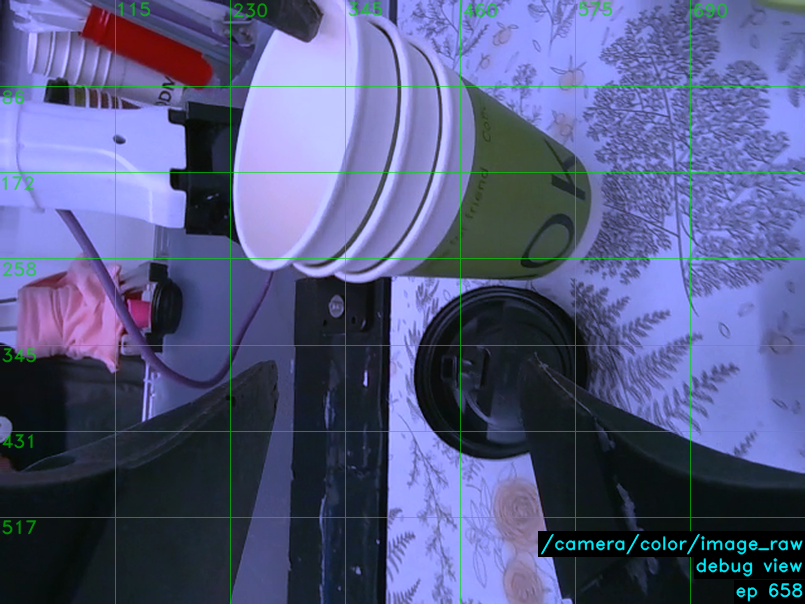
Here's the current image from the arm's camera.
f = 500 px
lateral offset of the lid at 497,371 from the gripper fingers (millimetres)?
Maybe 54 millimeters right.
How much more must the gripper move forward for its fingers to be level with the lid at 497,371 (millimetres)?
70 millimeters more.
